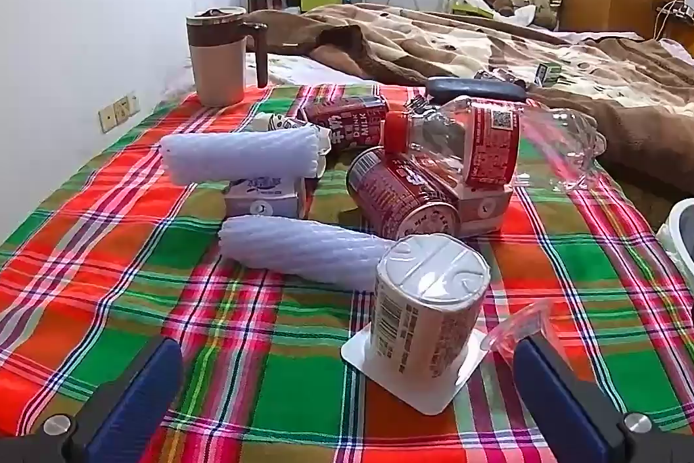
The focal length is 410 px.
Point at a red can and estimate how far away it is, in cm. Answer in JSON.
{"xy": [353, 120], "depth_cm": 37.1}
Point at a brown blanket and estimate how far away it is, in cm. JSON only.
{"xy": [693, 132], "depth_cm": 65.9}
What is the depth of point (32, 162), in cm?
94.6
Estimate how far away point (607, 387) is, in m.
0.170
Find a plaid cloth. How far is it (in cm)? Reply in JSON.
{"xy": [277, 435], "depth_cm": 15.9}
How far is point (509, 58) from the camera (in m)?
1.154
